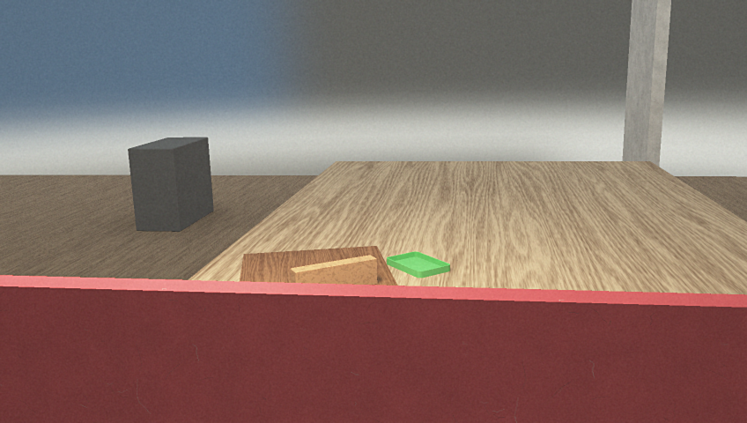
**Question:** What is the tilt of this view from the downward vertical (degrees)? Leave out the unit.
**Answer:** 77

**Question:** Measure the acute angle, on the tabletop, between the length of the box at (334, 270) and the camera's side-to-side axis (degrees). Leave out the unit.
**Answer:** 27

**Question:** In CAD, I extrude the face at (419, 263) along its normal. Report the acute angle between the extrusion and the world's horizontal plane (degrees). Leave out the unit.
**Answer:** 88

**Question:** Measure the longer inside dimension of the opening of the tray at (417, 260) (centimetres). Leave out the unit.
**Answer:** 9

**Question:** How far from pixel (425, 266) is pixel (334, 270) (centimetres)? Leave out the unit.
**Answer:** 17

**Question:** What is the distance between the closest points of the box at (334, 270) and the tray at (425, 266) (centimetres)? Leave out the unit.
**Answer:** 6

